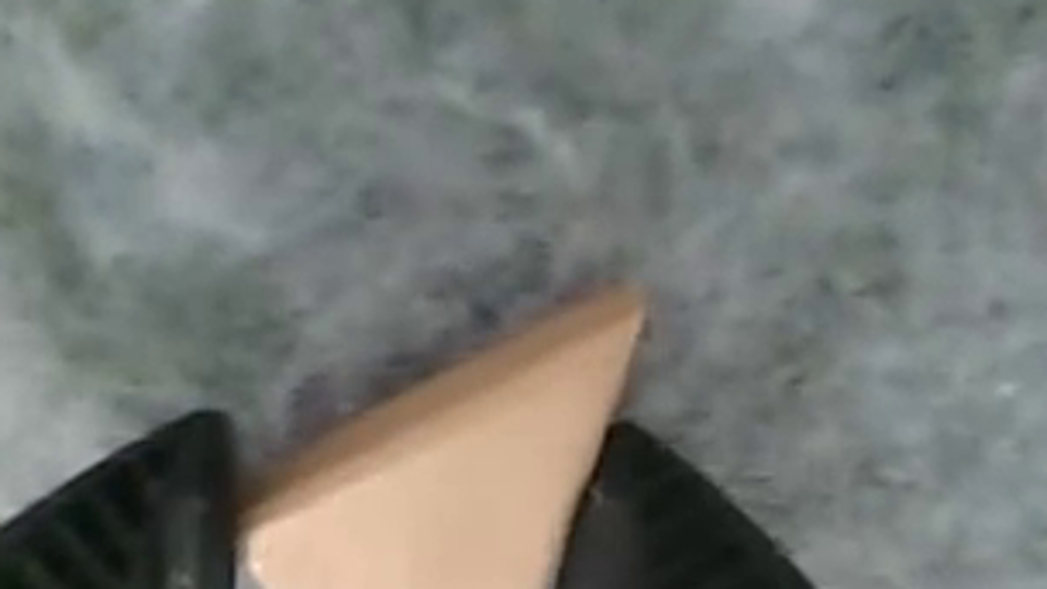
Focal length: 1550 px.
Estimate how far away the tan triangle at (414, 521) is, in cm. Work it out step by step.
Real size ≈ 2.2 cm
Opposite edges: (269, 474), (557, 568)
Apparent size = sqrt((557 - 269)^2 + (568 - 474)^2) = 303 px
Depth = focal length * real size / apparent size = 1550 * 2.2 / 303 = 11.3 cm
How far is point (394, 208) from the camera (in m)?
0.110
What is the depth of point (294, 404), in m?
0.116
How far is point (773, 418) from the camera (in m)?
0.115
